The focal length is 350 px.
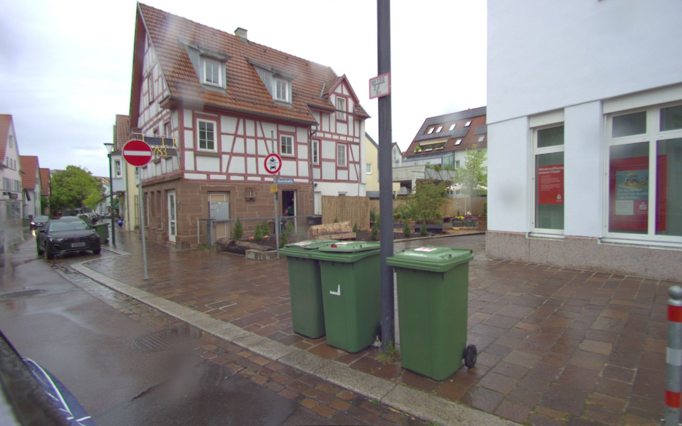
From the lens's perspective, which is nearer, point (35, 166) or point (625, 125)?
point (625, 125)

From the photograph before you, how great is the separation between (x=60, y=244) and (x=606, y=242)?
1689cm

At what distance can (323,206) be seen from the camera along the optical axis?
20.0m

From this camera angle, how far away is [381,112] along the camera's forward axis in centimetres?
332

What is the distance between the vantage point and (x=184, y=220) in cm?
1361

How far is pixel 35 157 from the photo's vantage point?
61.7m

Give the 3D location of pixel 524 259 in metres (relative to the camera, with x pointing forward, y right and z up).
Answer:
(8.07, 4.31, -1.05)

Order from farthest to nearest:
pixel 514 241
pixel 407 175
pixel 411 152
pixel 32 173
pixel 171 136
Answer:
1. pixel 32 173
2. pixel 411 152
3. pixel 407 175
4. pixel 171 136
5. pixel 514 241

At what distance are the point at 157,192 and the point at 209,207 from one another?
4.07m

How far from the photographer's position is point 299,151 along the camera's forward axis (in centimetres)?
1734

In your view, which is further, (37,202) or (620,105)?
(37,202)

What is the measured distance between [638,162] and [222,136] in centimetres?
1327

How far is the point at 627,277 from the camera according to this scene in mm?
6479

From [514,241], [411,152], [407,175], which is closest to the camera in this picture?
[514,241]

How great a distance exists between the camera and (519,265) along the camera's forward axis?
8066 mm

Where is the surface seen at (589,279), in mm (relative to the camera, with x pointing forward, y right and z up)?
(6954, 4982, -1297)

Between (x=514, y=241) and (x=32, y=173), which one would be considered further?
(x=32, y=173)

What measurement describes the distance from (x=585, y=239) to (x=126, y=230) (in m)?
31.0

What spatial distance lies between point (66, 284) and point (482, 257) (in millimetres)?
9573

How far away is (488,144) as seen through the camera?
8778 mm

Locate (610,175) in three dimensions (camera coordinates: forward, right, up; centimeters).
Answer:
(680, 528, 67)

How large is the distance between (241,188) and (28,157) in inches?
2664

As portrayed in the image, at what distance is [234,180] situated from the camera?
1503 centimetres
